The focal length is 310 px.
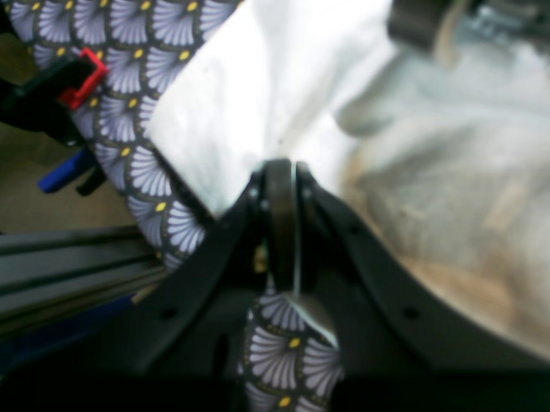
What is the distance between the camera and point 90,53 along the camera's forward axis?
7.24 inches

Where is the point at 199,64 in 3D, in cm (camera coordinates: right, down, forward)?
(-3.7, -7.0, 15.8)

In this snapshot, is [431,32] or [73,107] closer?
[431,32]

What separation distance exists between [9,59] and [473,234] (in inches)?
63.56

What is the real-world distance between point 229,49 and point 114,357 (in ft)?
0.481

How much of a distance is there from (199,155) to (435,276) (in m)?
0.119

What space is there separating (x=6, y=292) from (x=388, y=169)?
0.254m

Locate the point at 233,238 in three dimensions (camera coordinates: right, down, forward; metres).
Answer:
(-0.011, 0.008, 0.082)

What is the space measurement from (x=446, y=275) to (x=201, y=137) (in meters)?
0.125

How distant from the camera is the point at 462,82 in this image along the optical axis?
4.94 inches

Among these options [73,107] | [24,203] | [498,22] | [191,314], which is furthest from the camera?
[24,203]

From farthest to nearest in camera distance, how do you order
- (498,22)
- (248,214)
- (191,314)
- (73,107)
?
1. (73,107)
2. (498,22)
3. (248,214)
4. (191,314)

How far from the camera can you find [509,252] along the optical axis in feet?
0.378

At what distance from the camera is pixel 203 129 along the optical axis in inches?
6.14

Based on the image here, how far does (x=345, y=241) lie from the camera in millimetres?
78

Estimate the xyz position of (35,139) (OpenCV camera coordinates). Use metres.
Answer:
(-0.895, -0.248, 1.222)

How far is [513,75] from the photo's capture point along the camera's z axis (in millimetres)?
124

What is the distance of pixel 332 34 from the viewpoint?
14.0cm

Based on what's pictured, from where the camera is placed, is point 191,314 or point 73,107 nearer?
point 191,314

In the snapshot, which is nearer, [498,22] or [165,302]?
[165,302]

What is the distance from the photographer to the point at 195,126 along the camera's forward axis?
15.7 centimetres

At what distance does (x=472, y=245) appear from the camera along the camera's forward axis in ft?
0.391

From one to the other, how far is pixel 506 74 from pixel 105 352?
163 mm
